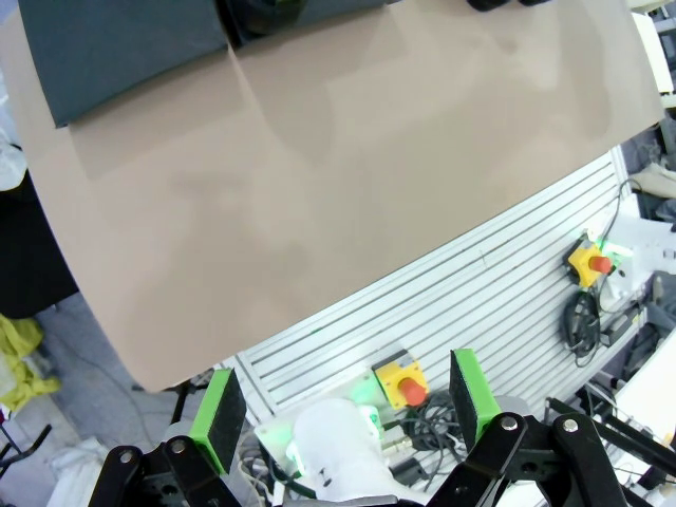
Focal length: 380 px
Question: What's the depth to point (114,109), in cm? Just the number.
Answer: 38.4

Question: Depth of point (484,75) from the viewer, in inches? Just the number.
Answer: 19.7

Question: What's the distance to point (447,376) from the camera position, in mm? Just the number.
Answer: 733

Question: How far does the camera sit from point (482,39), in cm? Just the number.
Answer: 49.1

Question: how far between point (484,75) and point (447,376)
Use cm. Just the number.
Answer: 56.3

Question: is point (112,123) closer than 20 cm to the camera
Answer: no

